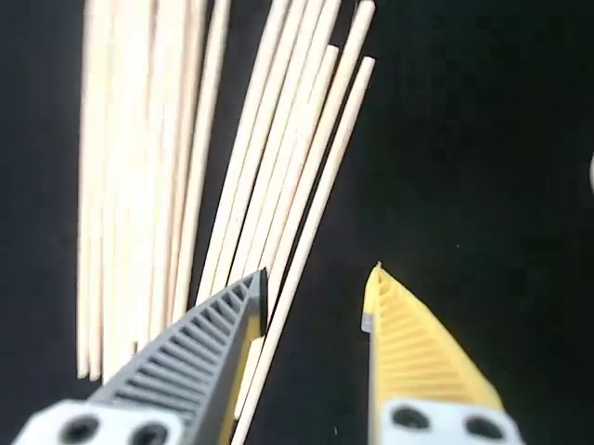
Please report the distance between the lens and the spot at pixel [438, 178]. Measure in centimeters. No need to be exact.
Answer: about 16 cm
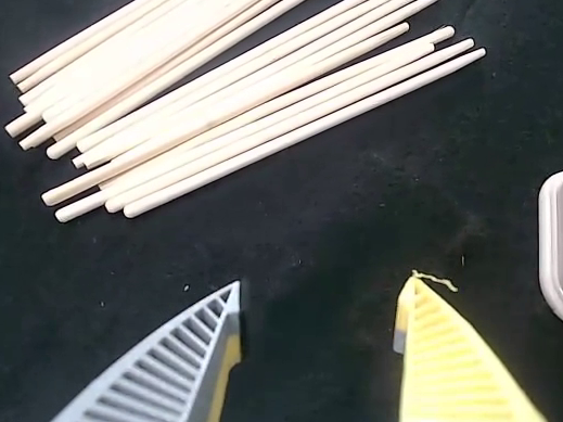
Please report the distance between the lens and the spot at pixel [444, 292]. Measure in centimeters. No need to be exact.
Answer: about 20 cm
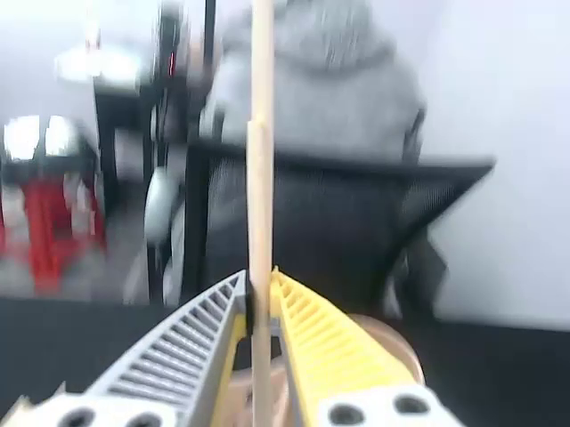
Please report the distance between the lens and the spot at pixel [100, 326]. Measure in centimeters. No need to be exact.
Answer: about 53 cm
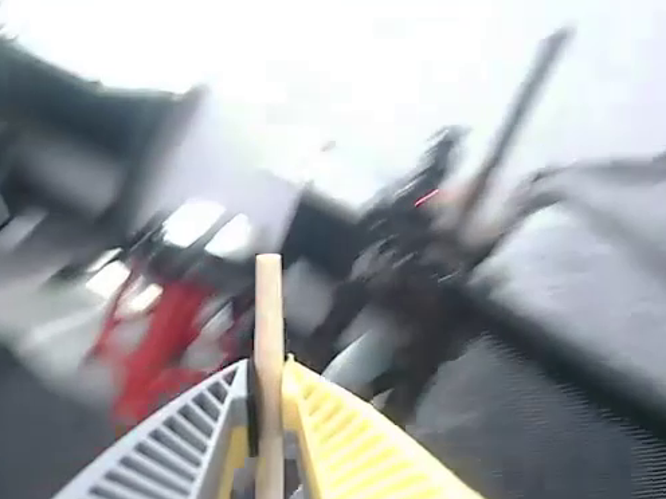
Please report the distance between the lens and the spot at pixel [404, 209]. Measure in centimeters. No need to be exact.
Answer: about 123 cm
